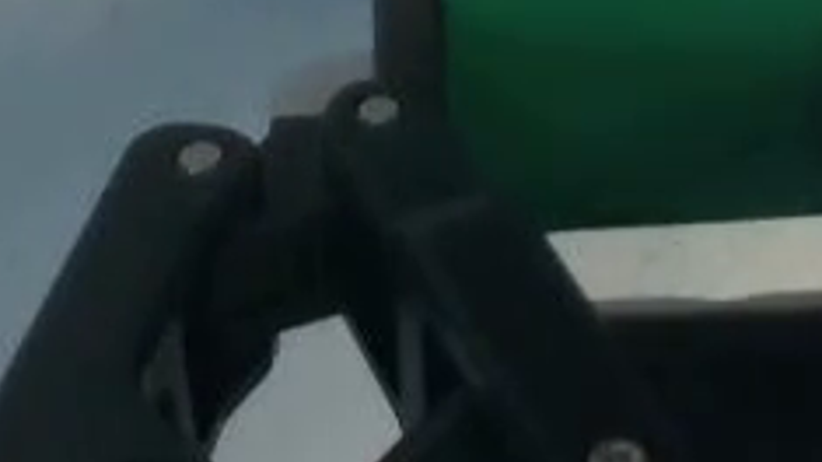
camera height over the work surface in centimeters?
26

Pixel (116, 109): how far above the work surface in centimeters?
0

